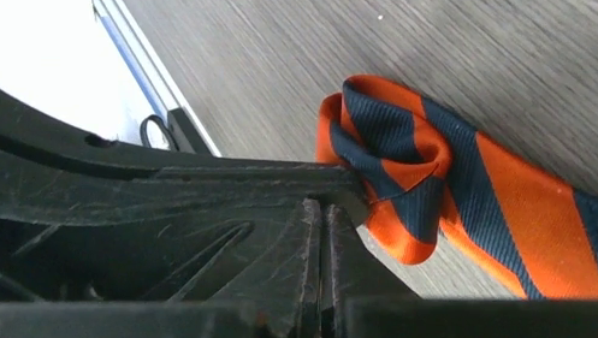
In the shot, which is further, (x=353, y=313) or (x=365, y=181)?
(x=365, y=181)

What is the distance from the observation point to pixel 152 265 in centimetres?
15.3

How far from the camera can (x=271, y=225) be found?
153mm

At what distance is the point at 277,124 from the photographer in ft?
0.848

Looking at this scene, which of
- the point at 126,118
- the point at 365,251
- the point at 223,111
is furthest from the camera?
the point at 126,118

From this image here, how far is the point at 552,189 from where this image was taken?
0.122 metres

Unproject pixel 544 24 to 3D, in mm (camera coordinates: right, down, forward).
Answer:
(56, -33, 114)

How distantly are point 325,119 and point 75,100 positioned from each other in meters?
0.528

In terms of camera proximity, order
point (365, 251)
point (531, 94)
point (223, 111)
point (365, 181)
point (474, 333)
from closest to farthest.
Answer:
1. point (474, 333)
2. point (365, 251)
3. point (531, 94)
4. point (365, 181)
5. point (223, 111)

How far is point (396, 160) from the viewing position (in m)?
0.158

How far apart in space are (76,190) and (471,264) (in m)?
0.120

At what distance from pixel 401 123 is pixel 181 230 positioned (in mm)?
72

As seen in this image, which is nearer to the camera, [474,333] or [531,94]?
[474,333]

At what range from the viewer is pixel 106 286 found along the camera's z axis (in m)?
0.152

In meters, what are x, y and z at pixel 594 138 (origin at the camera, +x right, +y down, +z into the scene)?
(0.067, -0.007, 0.114)

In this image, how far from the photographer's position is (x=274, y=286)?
0.085 m

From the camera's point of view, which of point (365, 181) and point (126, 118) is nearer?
point (365, 181)

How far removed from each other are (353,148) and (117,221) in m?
0.070

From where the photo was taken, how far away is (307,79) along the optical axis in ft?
0.713

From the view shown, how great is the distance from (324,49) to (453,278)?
0.096 meters

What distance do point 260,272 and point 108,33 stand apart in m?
0.471

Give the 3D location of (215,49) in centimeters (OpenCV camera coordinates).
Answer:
(-4.6, -6.7, 29.4)

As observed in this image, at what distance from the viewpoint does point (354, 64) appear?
0.185 meters
